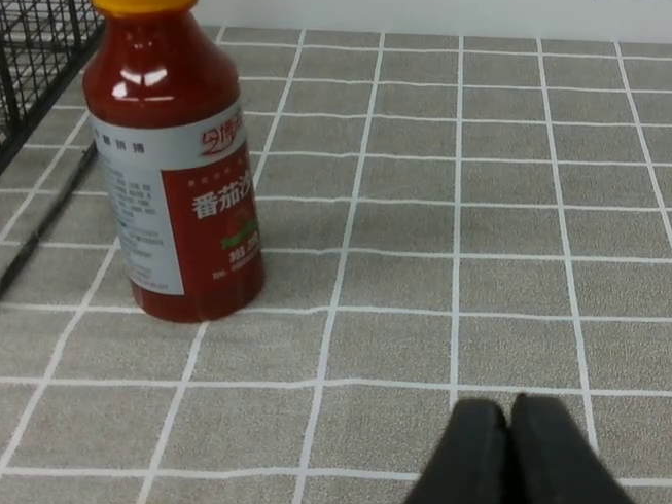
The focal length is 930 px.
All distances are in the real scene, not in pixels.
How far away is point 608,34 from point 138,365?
0.40 meters

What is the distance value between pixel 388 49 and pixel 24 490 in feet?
1.20

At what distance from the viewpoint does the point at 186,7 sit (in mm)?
325

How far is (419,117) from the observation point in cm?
52.5

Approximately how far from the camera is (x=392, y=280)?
40.9 centimetres

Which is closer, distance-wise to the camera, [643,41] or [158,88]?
[158,88]

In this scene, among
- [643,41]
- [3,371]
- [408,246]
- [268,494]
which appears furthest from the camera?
[643,41]

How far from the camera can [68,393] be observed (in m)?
0.36

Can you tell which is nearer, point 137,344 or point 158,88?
point 158,88

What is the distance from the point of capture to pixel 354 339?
379 mm

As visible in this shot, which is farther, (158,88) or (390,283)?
(390,283)

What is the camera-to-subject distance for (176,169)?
0.34 m

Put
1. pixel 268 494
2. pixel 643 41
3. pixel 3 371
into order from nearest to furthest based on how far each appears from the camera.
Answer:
pixel 268 494
pixel 3 371
pixel 643 41

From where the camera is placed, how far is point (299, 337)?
381mm

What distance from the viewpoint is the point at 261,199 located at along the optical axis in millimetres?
461

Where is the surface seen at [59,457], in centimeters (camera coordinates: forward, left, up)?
(33.6, 9.3, -6.9)

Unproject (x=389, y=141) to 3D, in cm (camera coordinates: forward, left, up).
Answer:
(50.5, -2.9, 6.0)

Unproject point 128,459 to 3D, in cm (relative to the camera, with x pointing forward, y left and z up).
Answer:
(33.4, 7.0, -7.0)

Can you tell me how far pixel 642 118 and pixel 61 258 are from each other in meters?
0.32

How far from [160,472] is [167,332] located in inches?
2.79

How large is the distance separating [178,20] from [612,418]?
21.2cm

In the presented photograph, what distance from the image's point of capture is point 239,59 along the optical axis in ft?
1.92

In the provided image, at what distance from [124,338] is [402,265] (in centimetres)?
12.0
